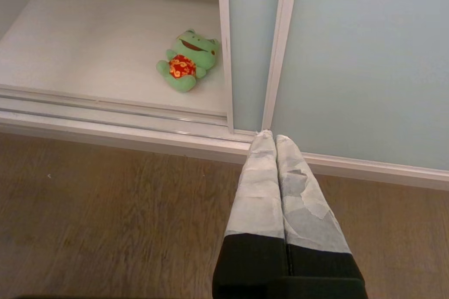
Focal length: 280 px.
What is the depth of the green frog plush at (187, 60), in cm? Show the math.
Real size ≈ 15.8 cm
Endpoints: (168, 82), (206, 39)
Size in pixels = √((206 − 168)² + (82 − 39)²) = 57 px
Distance from the camera = focal length × real size / size in pixels = 280 × 15.8 / 57 = 77.6 cm
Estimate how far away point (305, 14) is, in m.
0.369
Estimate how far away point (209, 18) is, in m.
0.894
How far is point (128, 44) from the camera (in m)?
0.833
